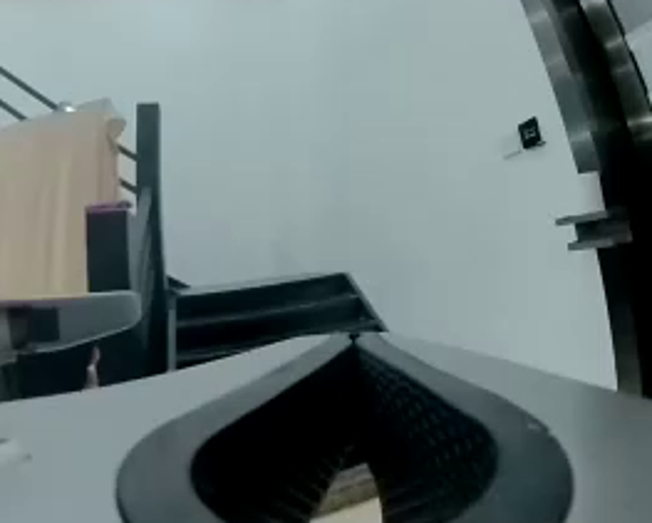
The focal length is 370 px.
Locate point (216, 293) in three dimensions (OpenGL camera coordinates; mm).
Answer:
(-758, -240, -2653)

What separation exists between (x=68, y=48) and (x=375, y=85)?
355.2cm

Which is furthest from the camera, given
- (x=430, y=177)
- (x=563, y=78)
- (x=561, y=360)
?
(x=430, y=177)

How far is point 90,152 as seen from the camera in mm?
1372

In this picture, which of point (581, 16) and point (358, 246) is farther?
point (358, 246)

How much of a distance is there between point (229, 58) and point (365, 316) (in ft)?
10.188

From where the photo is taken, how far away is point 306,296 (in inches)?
108.42

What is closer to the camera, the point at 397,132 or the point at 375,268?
the point at 397,132

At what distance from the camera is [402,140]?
5.855 feet

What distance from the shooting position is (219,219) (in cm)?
368.2

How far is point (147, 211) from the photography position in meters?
2.170

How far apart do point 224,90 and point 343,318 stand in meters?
2.711

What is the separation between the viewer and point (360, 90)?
211.9cm

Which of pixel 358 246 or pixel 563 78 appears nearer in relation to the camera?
pixel 563 78

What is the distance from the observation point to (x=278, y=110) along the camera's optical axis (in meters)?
3.776

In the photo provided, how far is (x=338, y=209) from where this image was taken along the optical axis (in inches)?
109.56

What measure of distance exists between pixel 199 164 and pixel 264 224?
2.924 ft

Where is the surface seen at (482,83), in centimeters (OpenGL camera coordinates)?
(58.3, 63.7, -119.5)

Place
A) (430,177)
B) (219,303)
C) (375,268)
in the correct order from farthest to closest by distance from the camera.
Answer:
(219,303)
(375,268)
(430,177)

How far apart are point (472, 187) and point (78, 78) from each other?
157.56 inches

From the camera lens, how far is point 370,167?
218.1 cm

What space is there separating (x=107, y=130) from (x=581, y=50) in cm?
176.3

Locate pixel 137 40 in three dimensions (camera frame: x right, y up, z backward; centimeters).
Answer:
(-213.2, 227.3, -337.1)
